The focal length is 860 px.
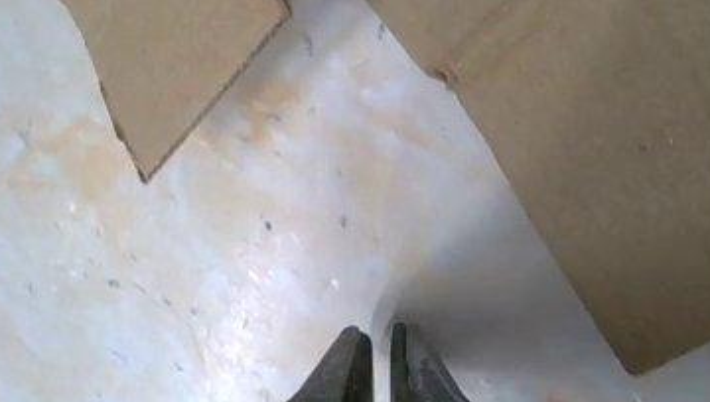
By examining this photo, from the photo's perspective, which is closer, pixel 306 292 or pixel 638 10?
pixel 638 10

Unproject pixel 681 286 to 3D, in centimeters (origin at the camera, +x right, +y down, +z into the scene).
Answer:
(4.8, 1.2, 12.1)

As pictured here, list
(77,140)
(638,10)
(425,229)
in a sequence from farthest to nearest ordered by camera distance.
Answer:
(77,140), (425,229), (638,10)

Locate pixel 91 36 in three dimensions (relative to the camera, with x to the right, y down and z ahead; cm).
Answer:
(-4.7, -3.0, 15.8)

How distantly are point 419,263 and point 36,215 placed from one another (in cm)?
9.4

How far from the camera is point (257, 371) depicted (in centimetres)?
17.4

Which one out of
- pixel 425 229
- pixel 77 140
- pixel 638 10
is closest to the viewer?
pixel 638 10

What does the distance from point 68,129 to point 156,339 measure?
0.048 m

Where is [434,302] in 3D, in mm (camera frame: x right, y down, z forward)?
(14, 17, 144)

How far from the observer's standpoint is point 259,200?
0.156 m

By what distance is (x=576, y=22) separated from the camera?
0.115 meters

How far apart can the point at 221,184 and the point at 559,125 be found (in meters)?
0.066

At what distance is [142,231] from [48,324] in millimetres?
48

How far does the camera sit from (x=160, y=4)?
0.146 meters

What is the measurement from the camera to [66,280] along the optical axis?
19.5 centimetres

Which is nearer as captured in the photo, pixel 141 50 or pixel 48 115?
pixel 141 50

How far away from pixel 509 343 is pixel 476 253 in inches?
0.66

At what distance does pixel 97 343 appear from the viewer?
0.198 meters

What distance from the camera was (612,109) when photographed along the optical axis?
0.384 ft

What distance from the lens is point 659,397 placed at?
5.07 inches

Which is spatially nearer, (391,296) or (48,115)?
(391,296)

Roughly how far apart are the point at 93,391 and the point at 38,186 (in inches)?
2.08

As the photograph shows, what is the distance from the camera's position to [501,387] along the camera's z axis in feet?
0.473
